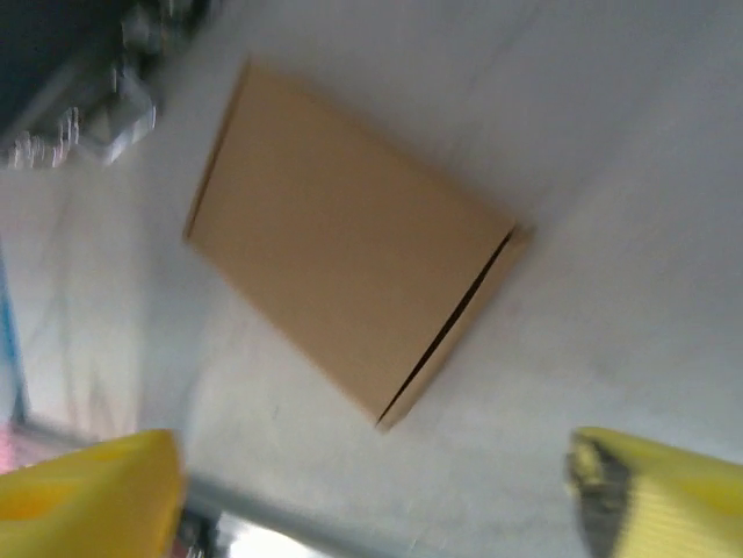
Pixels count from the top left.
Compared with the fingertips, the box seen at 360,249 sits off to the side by 0.6 centimetres to the left.
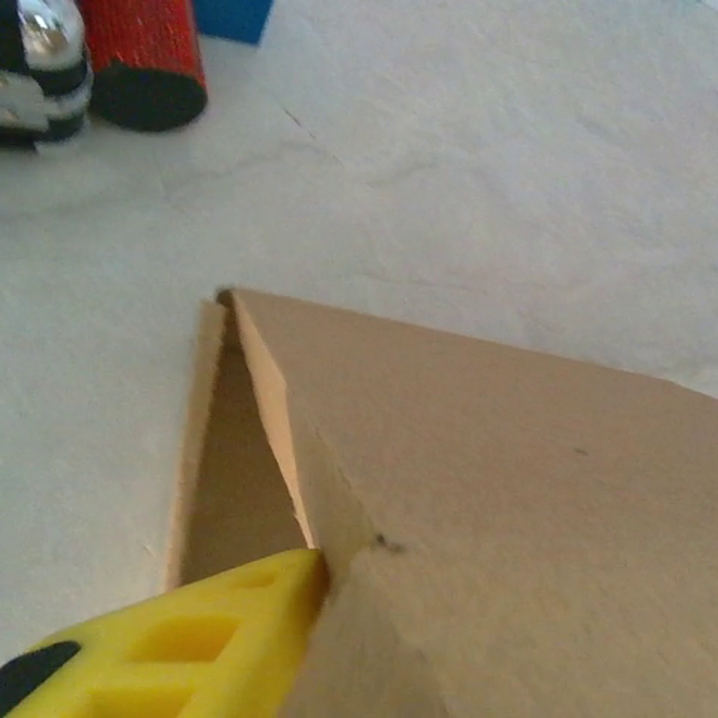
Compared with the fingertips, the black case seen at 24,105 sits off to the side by 11.6 centimetres to the left.
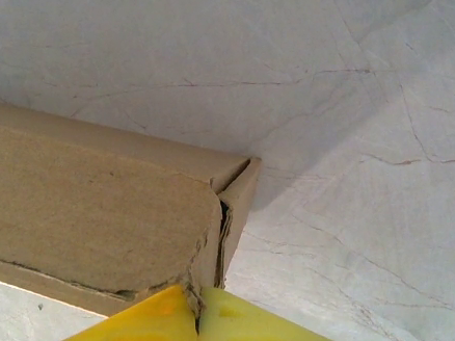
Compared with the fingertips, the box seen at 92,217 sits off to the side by 3.0 centimetres to the left.
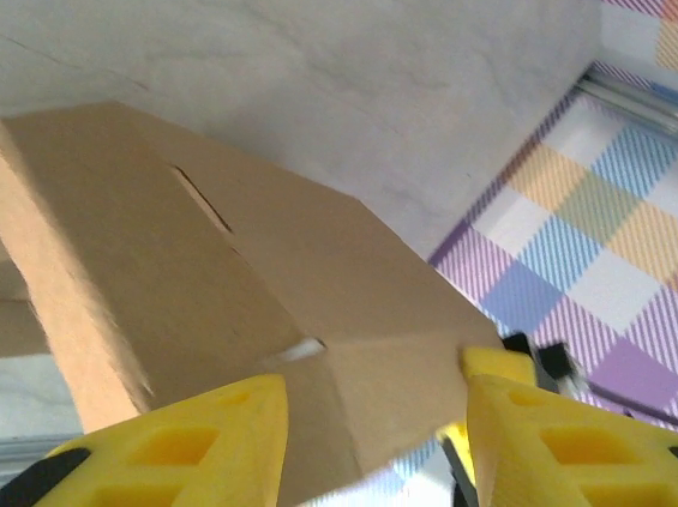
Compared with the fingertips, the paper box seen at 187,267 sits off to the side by 5.9 centimetres to the left.
